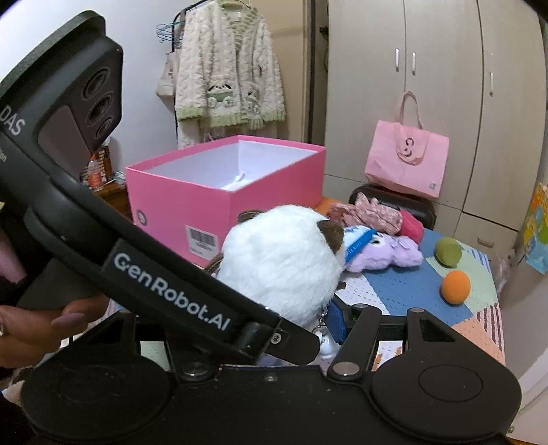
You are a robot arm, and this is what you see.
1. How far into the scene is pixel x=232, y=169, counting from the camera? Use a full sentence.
In camera coordinates, pixel x=232, y=169 has a depth of 54.6 cm.
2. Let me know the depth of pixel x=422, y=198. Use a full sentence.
The distance from the camera to pixel x=422, y=198 is 90.0 cm.
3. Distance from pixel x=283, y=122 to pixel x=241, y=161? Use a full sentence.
Between pixel x=241, y=161 and pixel x=283, y=122, the distance is 90.7 cm.
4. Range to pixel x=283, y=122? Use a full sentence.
Pixel x=283, y=122 sits 131.8 cm from the camera.
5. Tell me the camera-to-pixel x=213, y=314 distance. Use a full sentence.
The camera sees pixel x=213, y=314 at a depth of 6.6 cm.
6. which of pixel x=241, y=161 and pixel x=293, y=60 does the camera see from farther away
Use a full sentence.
When pixel x=241, y=161 and pixel x=293, y=60 are compared by camera distance, the farther is pixel x=293, y=60.
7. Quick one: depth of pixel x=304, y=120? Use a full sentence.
Pixel x=304, y=120 appears at a camera distance of 124.6 cm.
